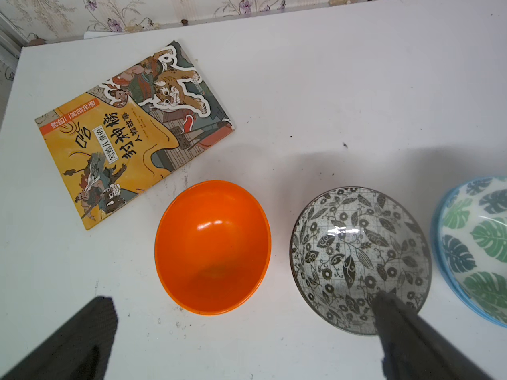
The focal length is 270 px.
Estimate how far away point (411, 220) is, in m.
0.239
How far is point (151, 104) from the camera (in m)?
0.392
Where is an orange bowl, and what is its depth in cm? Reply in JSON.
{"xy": [213, 235], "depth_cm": 30.2}
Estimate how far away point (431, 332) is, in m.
0.073
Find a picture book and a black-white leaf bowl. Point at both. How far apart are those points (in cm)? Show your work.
Picture book: at (122, 135), depth ≈ 38.0 cm
Black-white leaf bowl: at (357, 243), depth ≈ 28.5 cm
Difference in the image plane ≈ 31.3 cm
Depth difference = 38.0 - 28.5 = 9.5 cm
Total distance = sqrt(difference in the image plane^2 + depth difference^2) = sqrt(31.3^2 + 9.5^2) = 32.7 cm
